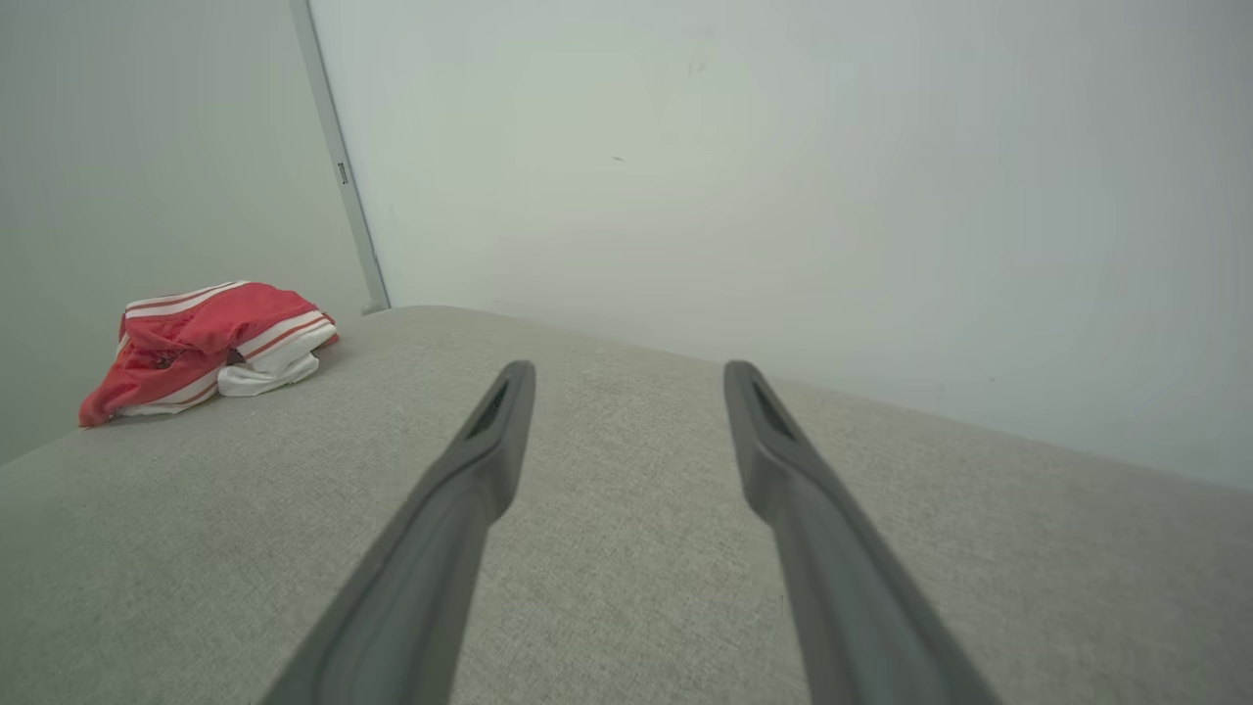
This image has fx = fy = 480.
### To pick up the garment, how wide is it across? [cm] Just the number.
9.2

